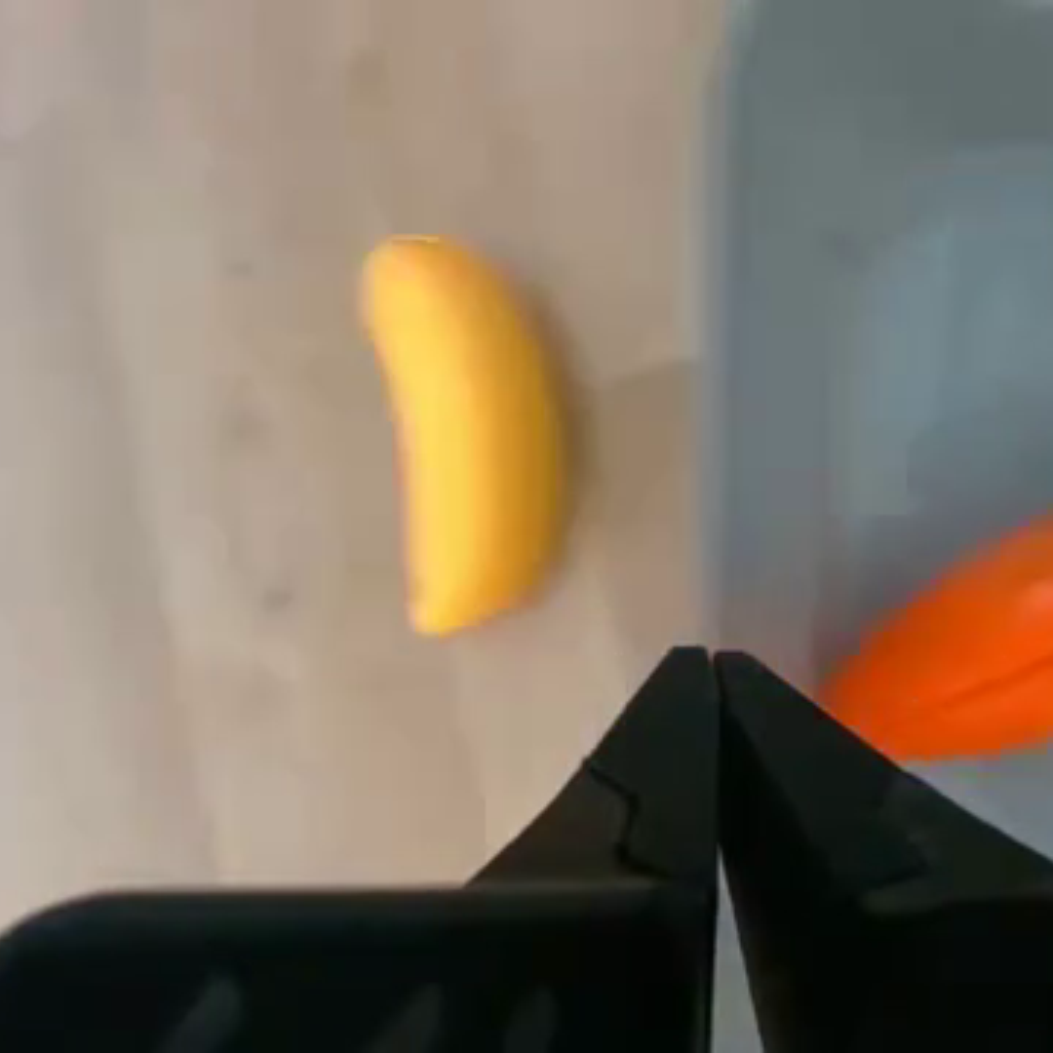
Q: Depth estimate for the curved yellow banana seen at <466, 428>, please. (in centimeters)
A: around 20.1 cm
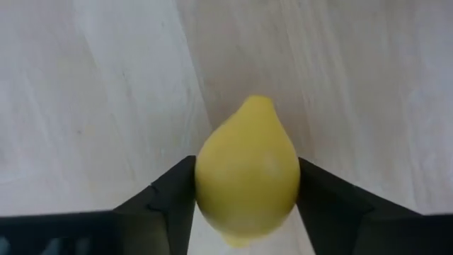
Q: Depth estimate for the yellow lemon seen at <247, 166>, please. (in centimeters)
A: around 8.0 cm
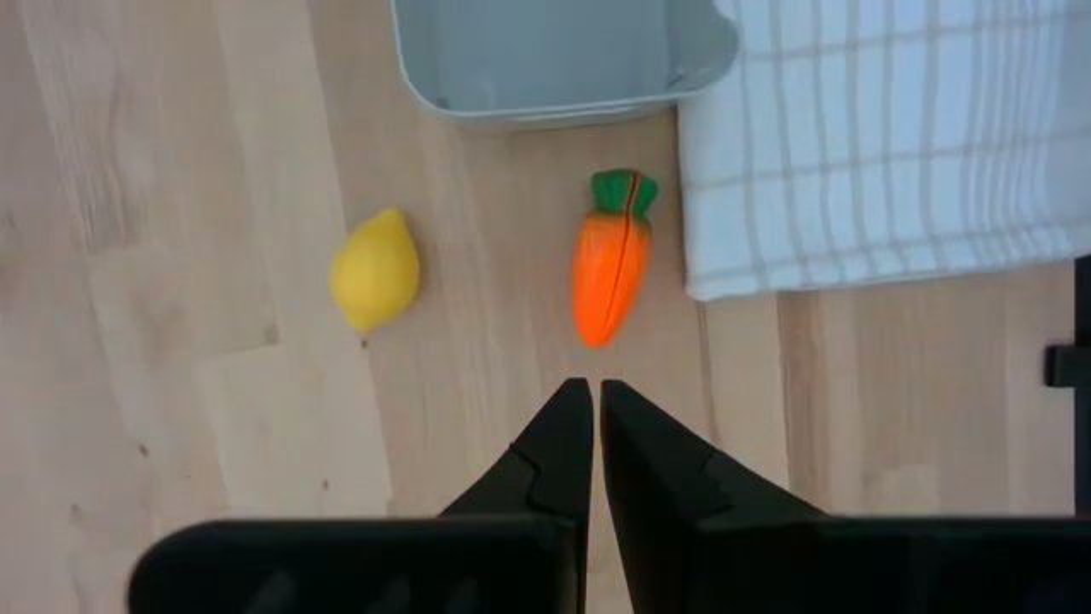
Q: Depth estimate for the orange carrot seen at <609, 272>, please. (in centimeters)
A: around 27.1 cm
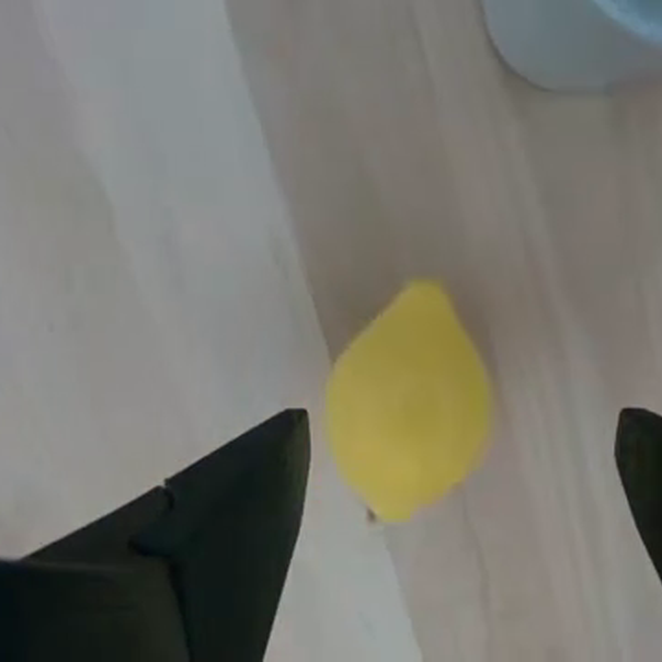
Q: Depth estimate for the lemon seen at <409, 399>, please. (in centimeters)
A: around 13.8 cm
